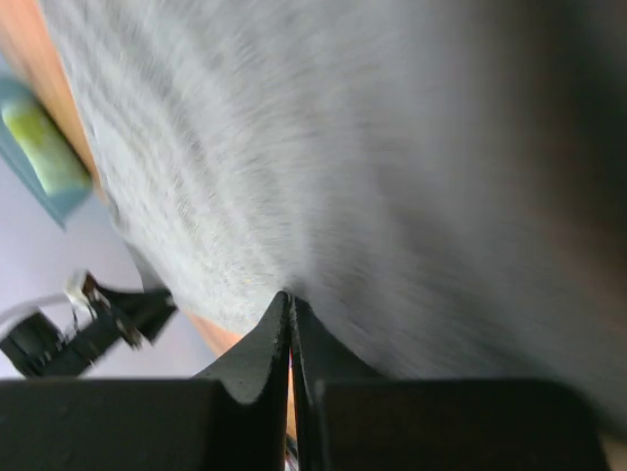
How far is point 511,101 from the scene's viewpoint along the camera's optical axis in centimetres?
4.9

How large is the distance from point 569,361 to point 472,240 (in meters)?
0.024

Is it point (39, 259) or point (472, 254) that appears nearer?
point (472, 254)

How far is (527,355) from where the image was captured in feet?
0.244

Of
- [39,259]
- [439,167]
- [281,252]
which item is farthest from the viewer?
[39,259]

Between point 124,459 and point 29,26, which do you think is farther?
point 29,26

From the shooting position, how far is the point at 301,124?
0.275 ft

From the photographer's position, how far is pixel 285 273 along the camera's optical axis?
0.471 feet

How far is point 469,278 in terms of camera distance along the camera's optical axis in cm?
7.4

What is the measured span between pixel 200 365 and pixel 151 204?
2.600 feet

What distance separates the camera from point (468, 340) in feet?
0.279

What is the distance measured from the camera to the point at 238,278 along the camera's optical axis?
0.201 metres

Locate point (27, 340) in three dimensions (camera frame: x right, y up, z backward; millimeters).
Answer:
(-417, -153, -609)

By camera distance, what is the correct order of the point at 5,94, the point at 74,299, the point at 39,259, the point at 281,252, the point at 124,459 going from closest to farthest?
the point at 124,459 < the point at 281,252 < the point at 5,94 < the point at 74,299 < the point at 39,259

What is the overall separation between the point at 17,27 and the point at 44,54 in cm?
5.7

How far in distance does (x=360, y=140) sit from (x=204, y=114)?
2.42 inches

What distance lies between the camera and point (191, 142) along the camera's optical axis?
140mm

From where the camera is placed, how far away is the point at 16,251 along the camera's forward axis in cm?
84.6

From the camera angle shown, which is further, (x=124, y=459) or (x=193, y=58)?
(x=193, y=58)

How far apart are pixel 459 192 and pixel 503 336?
0.097 feet

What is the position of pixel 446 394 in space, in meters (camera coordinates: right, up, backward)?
(0.010, -0.012, -0.034)

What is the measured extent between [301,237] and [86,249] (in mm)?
914

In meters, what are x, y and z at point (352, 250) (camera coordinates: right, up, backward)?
(0.009, -0.003, -0.098)
